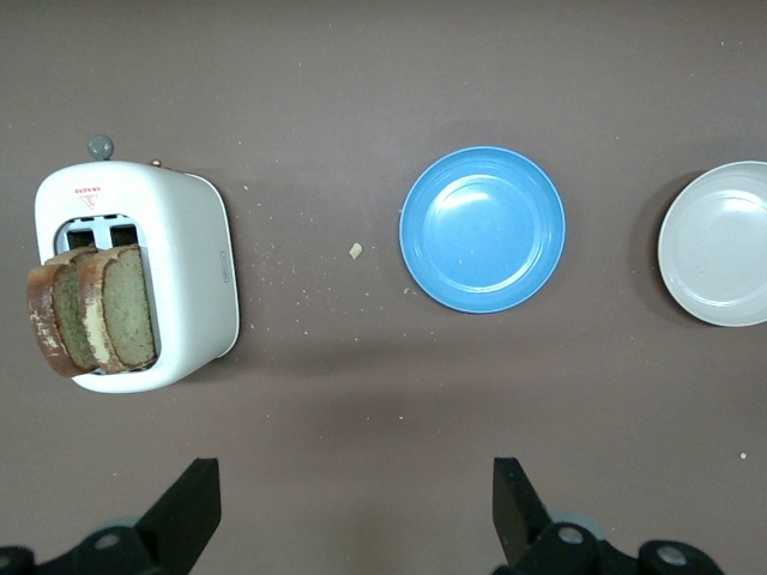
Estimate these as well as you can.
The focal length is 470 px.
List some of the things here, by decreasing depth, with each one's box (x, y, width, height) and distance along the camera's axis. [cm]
blue plate: [400, 146, 166, 168]; 57.4 cm
white plate: [658, 162, 109, 165]; 56.6 cm
white toaster: [35, 161, 205, 232]; 45.0 cm
bread slice: [79, 244, 77, 130]; 38.5 cm
bread slice: [26, 246, 72, 131]; 37.2 cm

